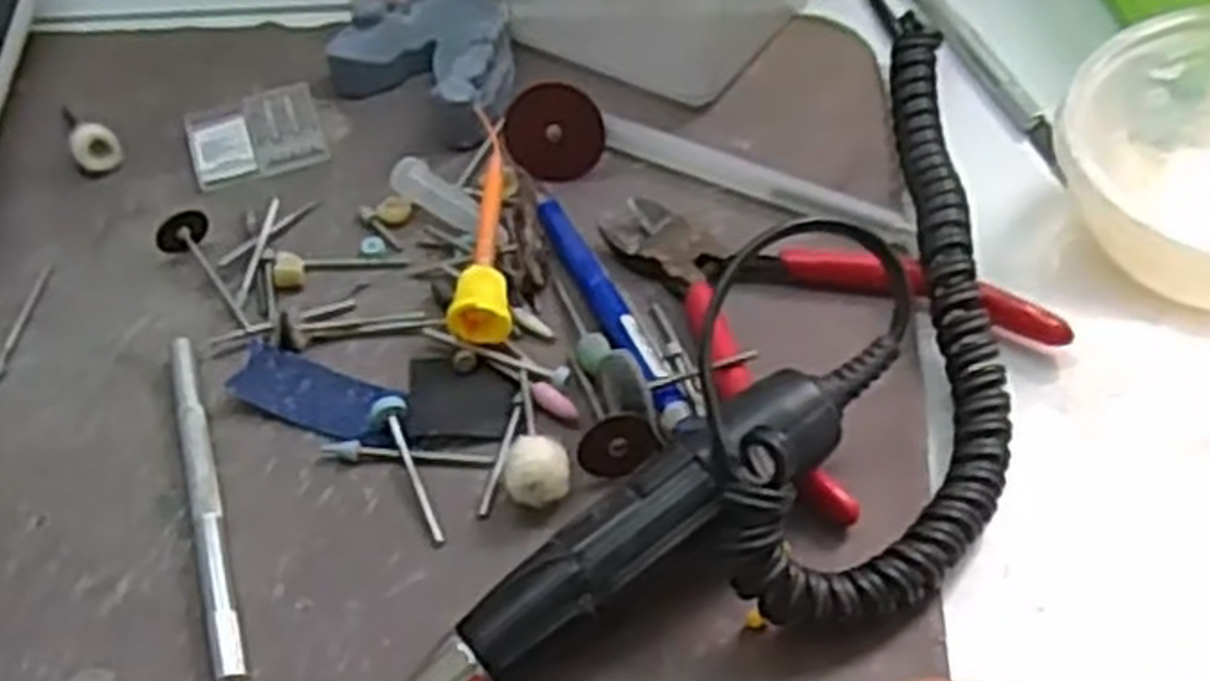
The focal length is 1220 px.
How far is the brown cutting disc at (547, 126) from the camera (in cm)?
38.4
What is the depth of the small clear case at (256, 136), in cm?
41.7
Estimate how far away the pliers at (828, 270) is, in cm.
35.2
